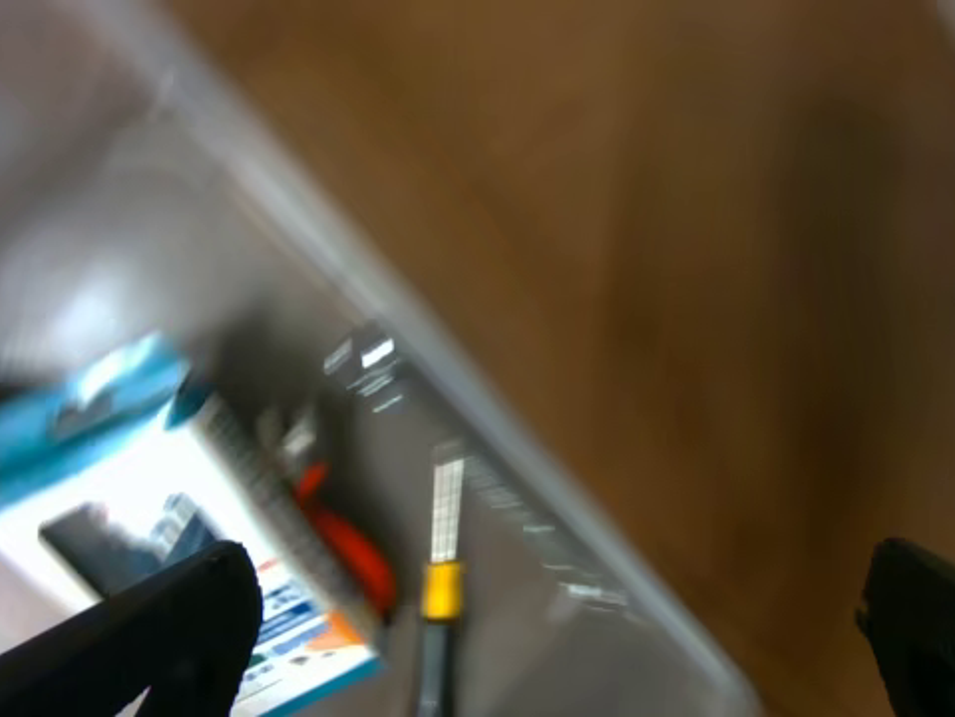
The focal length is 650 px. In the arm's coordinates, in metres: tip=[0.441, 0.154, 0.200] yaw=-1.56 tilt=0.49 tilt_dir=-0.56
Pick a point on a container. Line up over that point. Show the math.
Container: at (128, 220)
Where the gripper would land: (424, 419)
Error right in the image ≈ -0.121 m
Error up in the image ≈ 0.086 m
Image right, in the arm's axes = (cos(yaw), sin(yaw)) = (cos(-1.56), sin(-1.56)) = (0.011, -1.000)
Image up, in the arm's axes = (-sin(yaw), cos(yaw)) = (1.000, 0.011)
Move = error right · image right + error up · image up = -0.121 · (0.011, -1.000) + 0.086 · (1.000, 0.011) = (0.085, 0.122) m
Goal = tip + move = (0.441, 0.154) + (0.085, 0.122) = (0.526, 0.276) m
Distance to move = √(0.085² + 0.122²) = 0.149 m
Already lined up (within 0.02 m)? 0.149 ≥ 0.02, so no
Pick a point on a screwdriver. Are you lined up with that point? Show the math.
Screwdriver: at (442, 588)
Where the gripper would land: (424, 419)
Error right in the image ≈ 0.008 m
Error up in the image ≈ -0.081 m
Image right, in the arm's axes = (cos(yaw), sin(yaw)) = (cos(-1.56), sin(-1.56)) = (0.011, -1.000)
Image up, in the arm's axes = (-sin(yaw), cos(yaw)) = (1.000, 0.011)
Move = error right · image right + error up · image up = 0.008 · (0.011, -1.000) + (-0.081) · (1.000, 0.011) = (-0.081, -0.009) m
Goal = tip + move = (0.441, 0.154) + (-0.081, -0.009) = (0.360, 0.145) m
Distance to move = √((-0.081)² + (-0.009)²) = 0.081 m
Lined up (within 0.02 m)? 0.081 ≥ 0.02, so no
